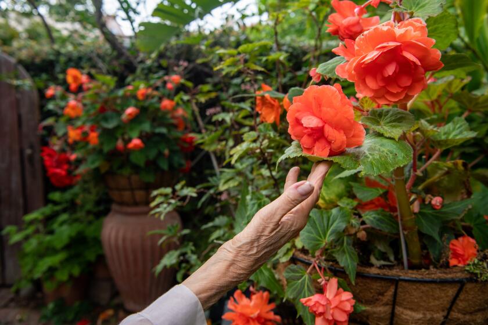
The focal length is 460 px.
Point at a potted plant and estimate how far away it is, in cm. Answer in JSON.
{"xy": [128, 165], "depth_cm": 177.7}
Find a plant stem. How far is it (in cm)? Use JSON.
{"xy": [407, 219], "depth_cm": 75.2}
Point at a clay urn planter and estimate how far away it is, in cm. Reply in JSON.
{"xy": [136, 240], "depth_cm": 176.4}
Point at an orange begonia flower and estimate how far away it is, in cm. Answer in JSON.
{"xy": [390, 61], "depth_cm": 58.4}
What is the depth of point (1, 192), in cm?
226.9
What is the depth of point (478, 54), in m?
1.223
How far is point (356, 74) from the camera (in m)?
0.604
